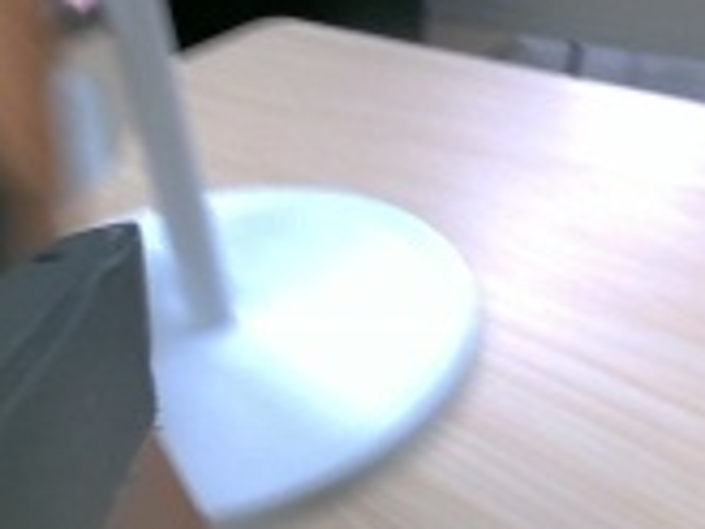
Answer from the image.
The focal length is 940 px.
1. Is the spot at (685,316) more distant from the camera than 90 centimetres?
No.
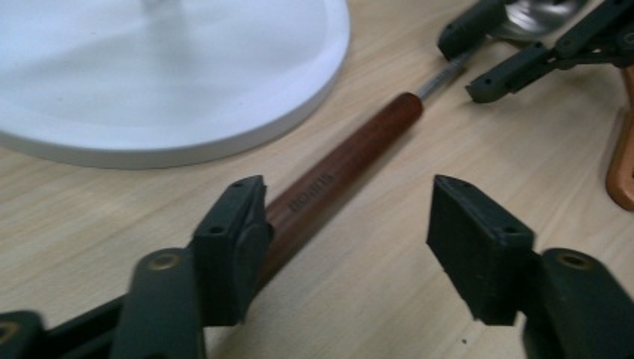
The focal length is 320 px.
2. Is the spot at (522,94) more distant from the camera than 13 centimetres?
Yes.
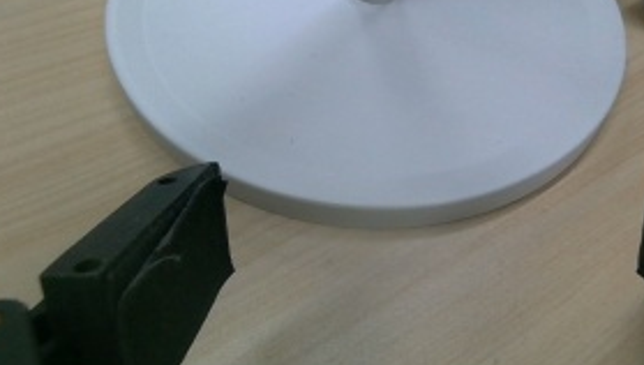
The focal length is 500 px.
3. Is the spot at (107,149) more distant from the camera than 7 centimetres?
Yes.
